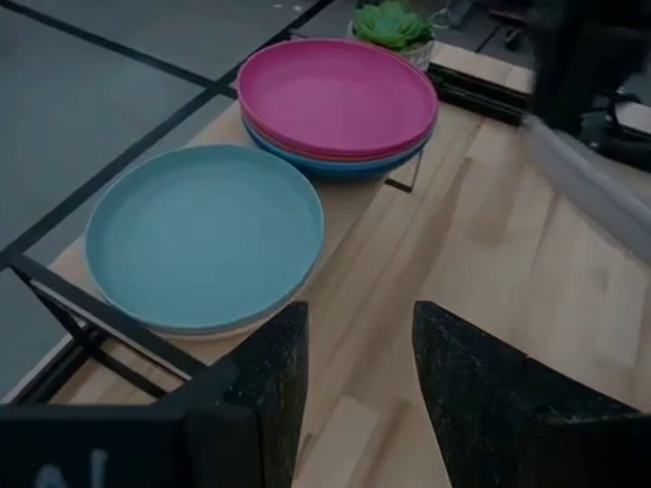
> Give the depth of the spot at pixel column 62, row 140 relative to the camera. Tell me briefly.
I'd say 2.04 meters.
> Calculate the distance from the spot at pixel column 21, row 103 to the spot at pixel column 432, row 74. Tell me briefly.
Roughly 2.22 meters.
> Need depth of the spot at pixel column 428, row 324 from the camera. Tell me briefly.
I'd say 0.09 meters.
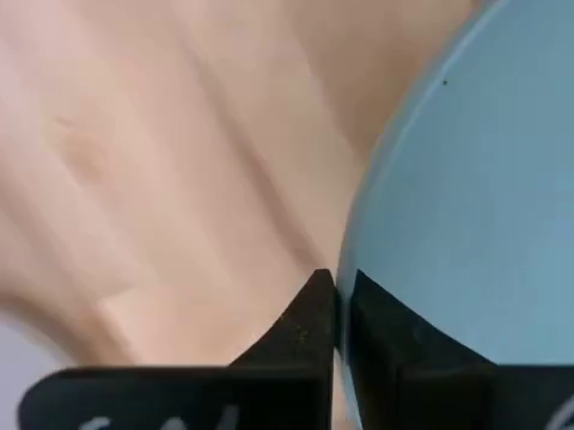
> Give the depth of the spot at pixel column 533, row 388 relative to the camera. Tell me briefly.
I'd say 0.03 meters.
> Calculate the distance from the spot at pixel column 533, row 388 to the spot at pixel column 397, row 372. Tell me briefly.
Roughly 0.03 meters.
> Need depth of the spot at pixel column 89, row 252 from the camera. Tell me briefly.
I'd say 0.24 meters.
